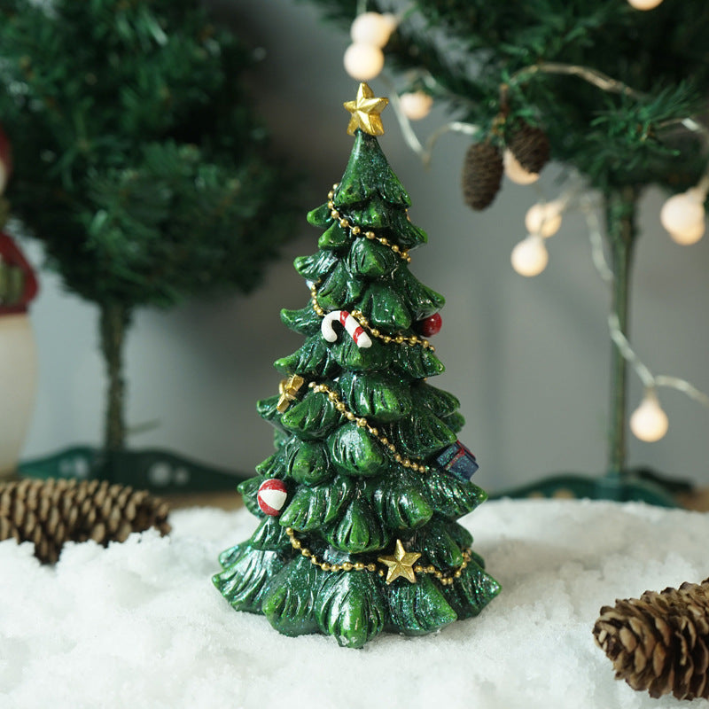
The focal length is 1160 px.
Compared to 0.032 meters, is the large pine cone located at (481, 175) wider?
[a] Yes
[b] No
b
Can you tell me whether the green christmas tree figurine located at (360, 434) or the candy cane ornament located at (347, 326) is the bigger object?
[a] the green christmas tree figurine
[b] the candy cane ornament
a
For my lab report, what is the width of the candy cane ornament located at (347, 326)?
0.01 meters
